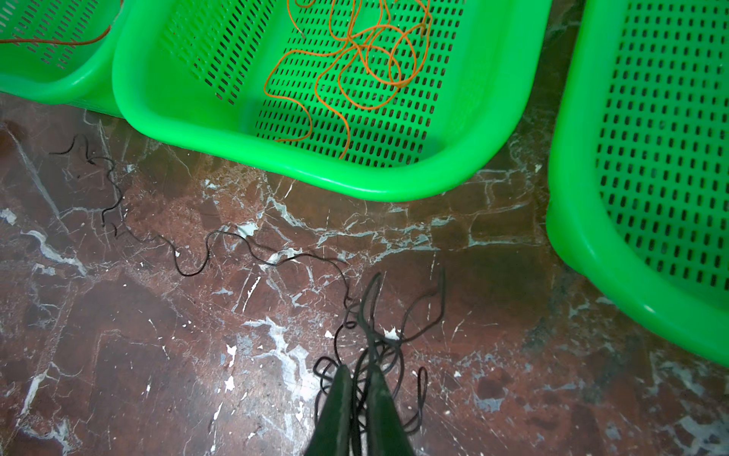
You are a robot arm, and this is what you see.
The point at [57, 36] has a depth from the camera of three hundred seventeen millimetres.
As the crow flies, the point at [57, 36] to the point at [110, 50] is two hundred fifty-one millimetres.
Straight-line distance, the point at [97, 409] to the point at [59, 236]: one hundred eighty-eight millimetres.
As the crow flies, the point at [628, 138] to the point at [63, 113] is six hundred five millimetres.
Between the point at [110, 50] and the point at [63, 113], the greater distance from the camera belongs to the point at [63, 113].
Of the point at [59, 236] and the point at [97, 409], the camera is farther from the point at [59, 236].
